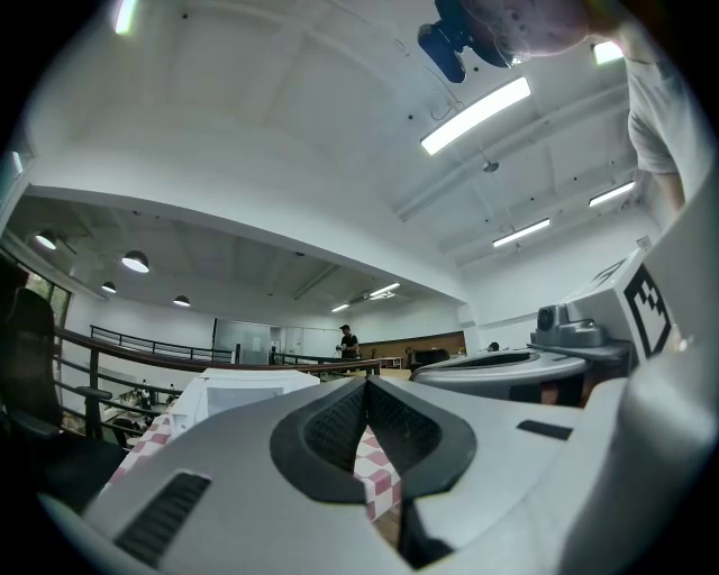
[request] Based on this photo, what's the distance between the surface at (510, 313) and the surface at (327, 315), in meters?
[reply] Just about 5.662 m.
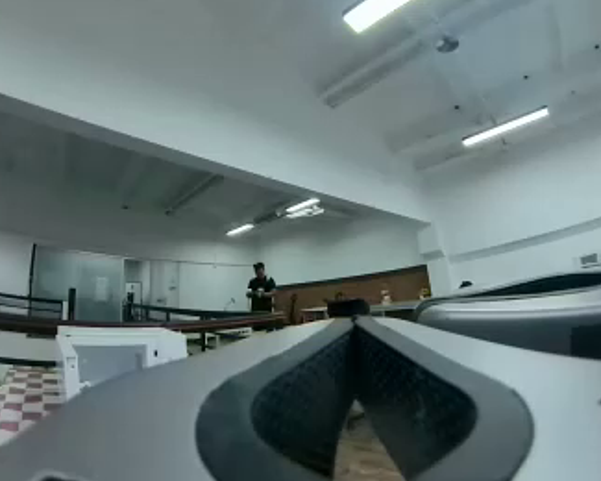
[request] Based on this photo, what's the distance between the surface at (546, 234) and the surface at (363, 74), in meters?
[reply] Just about 3.764 m.
